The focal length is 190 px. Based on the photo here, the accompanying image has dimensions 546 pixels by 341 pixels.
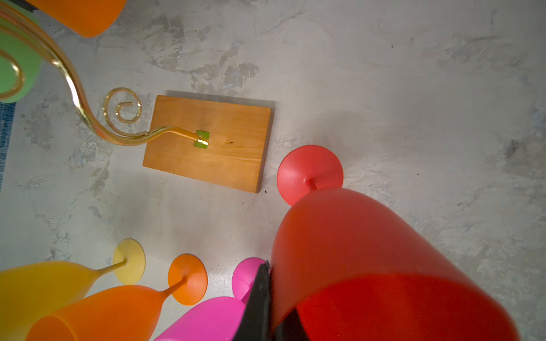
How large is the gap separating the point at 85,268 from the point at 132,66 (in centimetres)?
34.8

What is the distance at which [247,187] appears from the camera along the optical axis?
0.924ft

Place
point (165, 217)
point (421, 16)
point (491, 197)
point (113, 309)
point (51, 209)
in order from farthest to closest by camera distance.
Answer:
point (51, 209) → point (165, 217) → point (421, 16) → point (491, 197) → point (113, 309)

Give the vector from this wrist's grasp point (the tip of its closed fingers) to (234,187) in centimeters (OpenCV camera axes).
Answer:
(-5.2, -2.4, 19.3)

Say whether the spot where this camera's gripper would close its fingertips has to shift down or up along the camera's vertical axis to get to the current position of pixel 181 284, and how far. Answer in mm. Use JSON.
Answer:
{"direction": "down", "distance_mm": 122}

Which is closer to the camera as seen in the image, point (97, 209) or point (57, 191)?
point (97, 209)

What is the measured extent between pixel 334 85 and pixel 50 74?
0.647 metres

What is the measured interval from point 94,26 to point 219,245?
0.907ft

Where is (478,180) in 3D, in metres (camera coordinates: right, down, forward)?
(0.250, 0.014, 0.230)

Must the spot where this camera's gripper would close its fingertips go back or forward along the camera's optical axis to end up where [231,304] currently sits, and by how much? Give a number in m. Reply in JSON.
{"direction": "forward", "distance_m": 0.093}

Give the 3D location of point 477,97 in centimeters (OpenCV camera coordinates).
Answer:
(25.7, -8.2, 23.7)

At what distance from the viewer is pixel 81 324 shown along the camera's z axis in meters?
0.161

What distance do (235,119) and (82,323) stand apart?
257mm

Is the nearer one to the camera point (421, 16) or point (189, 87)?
point (421, 16)

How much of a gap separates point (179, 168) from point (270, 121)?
0.549 feet

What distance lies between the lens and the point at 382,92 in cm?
26.4

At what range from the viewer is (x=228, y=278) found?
300mm

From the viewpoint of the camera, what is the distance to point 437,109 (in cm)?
24.6

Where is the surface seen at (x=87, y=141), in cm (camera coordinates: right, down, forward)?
(-38.6, -5.4, 40.5)

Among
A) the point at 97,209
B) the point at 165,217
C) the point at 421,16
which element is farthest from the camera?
the point at 97,209

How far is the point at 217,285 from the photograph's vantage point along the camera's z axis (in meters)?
0.303

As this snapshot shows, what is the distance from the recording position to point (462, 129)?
23.8 cm

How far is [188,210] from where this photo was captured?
32.7 centimetres

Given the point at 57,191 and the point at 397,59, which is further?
the point at 57,191

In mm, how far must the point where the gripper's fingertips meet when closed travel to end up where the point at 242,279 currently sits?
228

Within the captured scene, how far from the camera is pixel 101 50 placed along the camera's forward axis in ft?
1.363

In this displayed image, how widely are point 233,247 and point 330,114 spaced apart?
24.0cm
